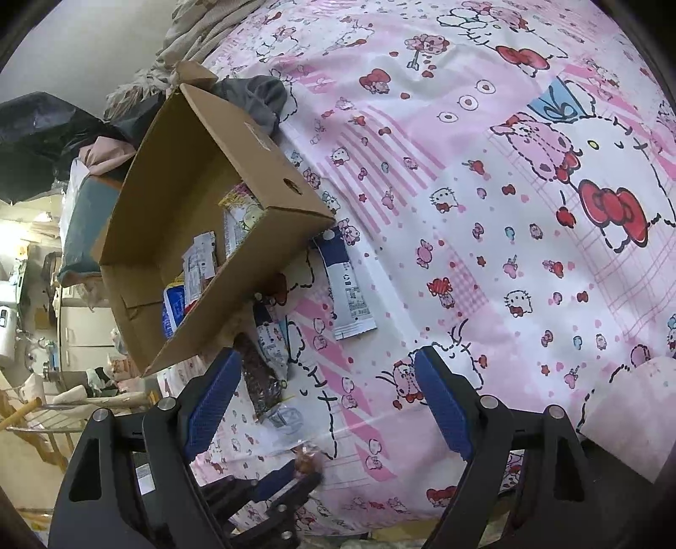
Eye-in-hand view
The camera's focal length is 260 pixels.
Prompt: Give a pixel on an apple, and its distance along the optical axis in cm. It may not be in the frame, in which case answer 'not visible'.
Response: not visible

Prompt: Find a blue-white sachet. Give the pixel, then the depth in cm. It may not be in the frame, in which case answer 'not visible'.
Response: column 347, row 291, 19cm

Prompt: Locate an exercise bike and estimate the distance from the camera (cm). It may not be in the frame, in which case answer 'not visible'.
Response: not visible

Prompt: From where the camera is, is the spot at pixel column 290, row 320 the more distant one compared to the spot at pixel column 260, row 262? Write 1 for yes and 0 for no.
Response: 1

Prompt: Using depth, how far is the spot at pixel column 374, row 432 from the spot at pixel column 300, row 148 (cm)? A rough figure will do.
Response: 27

Prompt: At which pixel can you see a cardboard box, and how far away, in cm? It may not be in the frame, in which case answer 'not visible'.
Response: column 292, row 210, 15cm

